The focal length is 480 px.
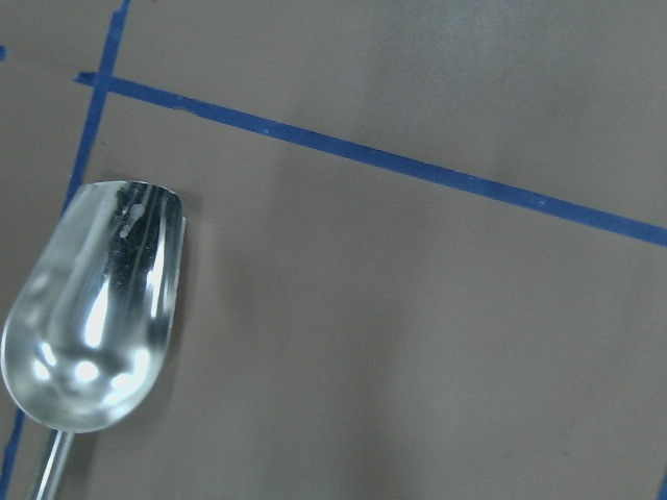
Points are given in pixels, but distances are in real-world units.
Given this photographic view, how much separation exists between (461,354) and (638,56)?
199 mm

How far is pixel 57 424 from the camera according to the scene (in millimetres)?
275

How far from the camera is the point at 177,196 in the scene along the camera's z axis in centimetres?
30.3

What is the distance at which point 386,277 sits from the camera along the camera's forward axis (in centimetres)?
29.5

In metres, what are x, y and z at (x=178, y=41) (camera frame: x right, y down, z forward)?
(-0.098, -0.131, 0.303)

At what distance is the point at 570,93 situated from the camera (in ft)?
0.909

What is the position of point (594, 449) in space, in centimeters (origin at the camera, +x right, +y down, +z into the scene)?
(15.4, 11.9, 28.4)

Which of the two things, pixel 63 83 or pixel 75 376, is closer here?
pixel 75 376

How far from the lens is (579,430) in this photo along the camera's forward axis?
11.22 inches

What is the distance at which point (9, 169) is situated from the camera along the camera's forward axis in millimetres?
322

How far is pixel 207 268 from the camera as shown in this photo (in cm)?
30.8

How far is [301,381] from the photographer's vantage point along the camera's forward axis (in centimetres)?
30.4

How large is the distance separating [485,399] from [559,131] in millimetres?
164

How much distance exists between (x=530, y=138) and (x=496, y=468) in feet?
0.652

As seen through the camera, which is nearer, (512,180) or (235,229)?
(512,180)

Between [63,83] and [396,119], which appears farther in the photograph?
[63,83]

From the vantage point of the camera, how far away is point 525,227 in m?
0.284

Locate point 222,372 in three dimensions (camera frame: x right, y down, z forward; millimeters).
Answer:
(-72, 80, 310)

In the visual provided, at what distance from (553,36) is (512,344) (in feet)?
0.592

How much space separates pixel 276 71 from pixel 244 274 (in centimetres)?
12.8

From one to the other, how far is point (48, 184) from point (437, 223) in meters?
0.254
